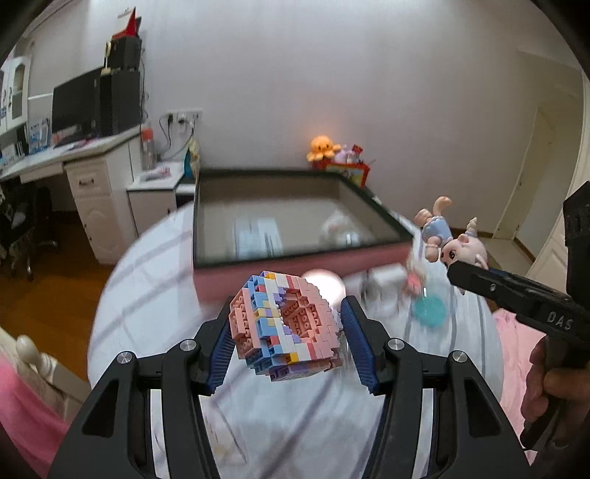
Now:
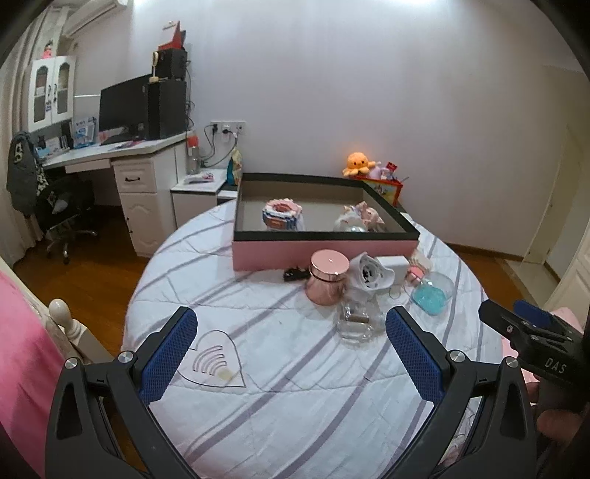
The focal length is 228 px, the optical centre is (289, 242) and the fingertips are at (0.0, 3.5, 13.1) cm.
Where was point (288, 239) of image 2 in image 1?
[263, 260]
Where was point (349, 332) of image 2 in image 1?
[351, 371]
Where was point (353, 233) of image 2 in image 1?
[344, 244]
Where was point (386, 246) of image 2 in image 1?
[380, 255]
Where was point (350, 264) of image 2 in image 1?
[346, 287]
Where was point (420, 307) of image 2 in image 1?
[421, 323]
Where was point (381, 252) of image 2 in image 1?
[375, 262]
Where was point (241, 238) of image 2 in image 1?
[203, 265]
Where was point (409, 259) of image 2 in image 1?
[404, 267]
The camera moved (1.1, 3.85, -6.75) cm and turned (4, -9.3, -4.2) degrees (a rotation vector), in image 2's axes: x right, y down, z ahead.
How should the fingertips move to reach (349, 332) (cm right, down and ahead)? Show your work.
Same point in image 1: (351, 371)
Lens distortion: too large to triangulate
Depth ≈ 22.7 cm
Right of the camera ≈ 6.5 cm
Down from the camera ≈ 9.7 cm
From the fingertips = (right, down, depth) − fingertips = (6.5, 9.7, 22.7) − (0.0, 3.5, 13.1) = (6.5, 6.2, 9.6) cm
If I closed now, would that point be between the fingertips? no
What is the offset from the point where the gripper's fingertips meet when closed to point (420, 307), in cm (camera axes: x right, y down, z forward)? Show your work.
Same point in image 1: (421, 323)
Lens distortion: too large to triangulate
Depth ≈ 26.2 cm
Right of the camera ≈ 17.7 cm
Down from the camera ≈ 8.8 cm
From the fingertips = (right, down, depth) − fingertips = (17.7, 8.8, 26.2) − (0.0, 3.5, 13.1) = (17.7, 5.3, 13.1) cm
If I closed now, would that point be between the fingertips? no
